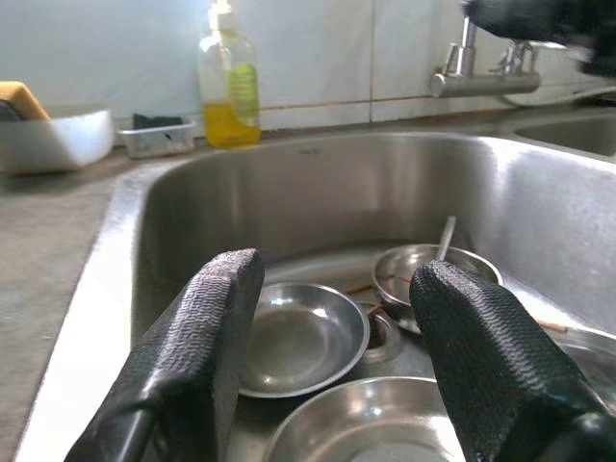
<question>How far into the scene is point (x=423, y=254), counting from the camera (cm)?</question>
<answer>roughly 52.4 centimetres</answer>
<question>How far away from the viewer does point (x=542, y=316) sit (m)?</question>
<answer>roughly 0.449 metres</answer>
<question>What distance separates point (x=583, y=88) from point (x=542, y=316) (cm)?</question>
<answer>roughly 54.7 centimetres</answer>
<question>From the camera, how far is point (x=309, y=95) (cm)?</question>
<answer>roughly 56.1 centimetres</answer>
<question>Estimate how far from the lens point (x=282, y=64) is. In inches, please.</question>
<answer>roughly 20.9 inches</answer>
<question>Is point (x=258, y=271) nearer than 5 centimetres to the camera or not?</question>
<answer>no</answer>
